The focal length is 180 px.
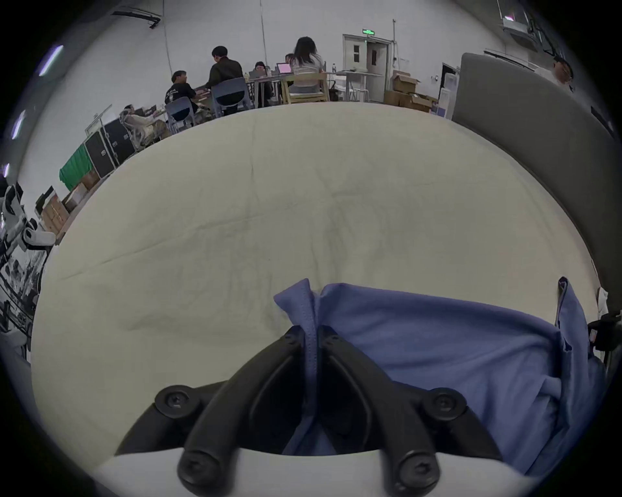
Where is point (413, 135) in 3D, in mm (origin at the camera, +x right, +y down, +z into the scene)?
(259, -288, 360)

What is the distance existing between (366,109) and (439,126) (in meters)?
0.31

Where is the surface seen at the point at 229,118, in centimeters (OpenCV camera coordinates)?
(-35.6, -57.2, 62.0)

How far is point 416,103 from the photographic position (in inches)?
123.66

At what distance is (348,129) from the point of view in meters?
0.36

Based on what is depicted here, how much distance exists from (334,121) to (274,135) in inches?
7.37

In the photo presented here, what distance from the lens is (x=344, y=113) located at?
0.50 metres

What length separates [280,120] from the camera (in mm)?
455

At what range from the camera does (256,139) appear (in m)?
0.35

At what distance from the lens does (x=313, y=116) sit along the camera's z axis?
46.8cm

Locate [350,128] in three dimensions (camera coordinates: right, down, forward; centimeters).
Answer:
(9.3, -28.8, 37.0)

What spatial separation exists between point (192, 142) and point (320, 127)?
40.7 centimetres

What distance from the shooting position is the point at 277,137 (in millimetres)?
341

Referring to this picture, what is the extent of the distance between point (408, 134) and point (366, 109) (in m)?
0.35

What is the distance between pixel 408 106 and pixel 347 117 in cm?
503.9

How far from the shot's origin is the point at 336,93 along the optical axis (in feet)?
10.41

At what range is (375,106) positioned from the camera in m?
0.67

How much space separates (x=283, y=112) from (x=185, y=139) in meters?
0.38

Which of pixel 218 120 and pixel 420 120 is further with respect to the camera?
pixel 218 120
